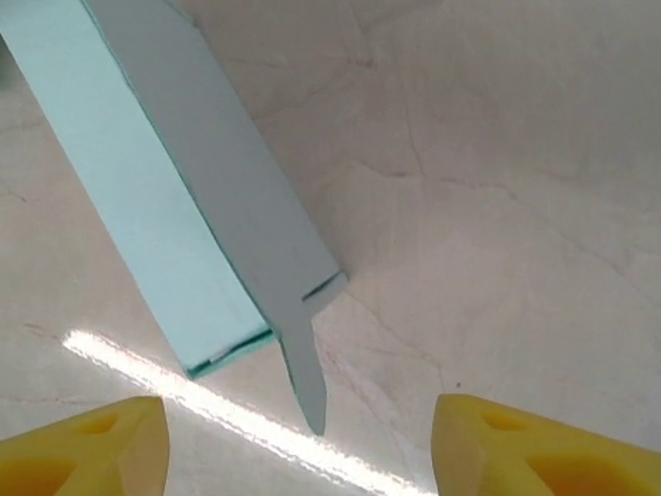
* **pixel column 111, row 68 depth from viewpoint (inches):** 6.6
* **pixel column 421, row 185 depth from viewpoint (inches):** 10.3
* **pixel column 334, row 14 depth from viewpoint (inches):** 10.3
